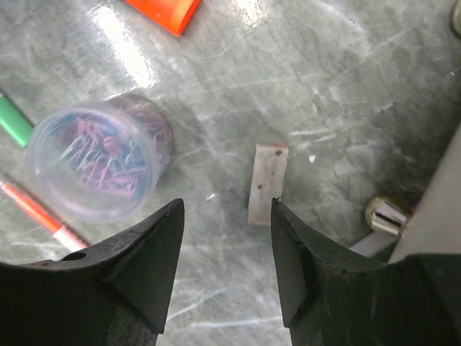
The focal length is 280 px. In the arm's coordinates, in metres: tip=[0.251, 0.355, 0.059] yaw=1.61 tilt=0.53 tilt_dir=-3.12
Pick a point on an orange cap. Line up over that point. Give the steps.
Orange cap: pixel (171, 14)
Where the gripper would land: (228, 176)
Gap right in the picture ≈ -0.026 m
Gap up in the picture ≈ 0.094 m
Picture right, in the arm's axes = (cos(yaw), sin(yaw)) = (cos(1.61), sin(1.61)) = (-0.039, 0.999)
Picture up, in the arm's axes = (-sin(yaw), cos(yaw)) = (-0.999, -0.039)
Move = gap right * picture right + gap up * picture up = -0.026 * (-0.039, 0.999) + 0.094 * (-0.999, -0.039) = (-0.093, -0.030) m
Goal = tip + move = (0.251, 0.355) + (-0.093, -0.030) = (0.158, 0.325) m
Length of the move = sqrt((-0.093)^2 + (-0.030)^2) = 0.098 m
Lined up before the move (within 0.02 m)? 0.098 >= 0.02, so no
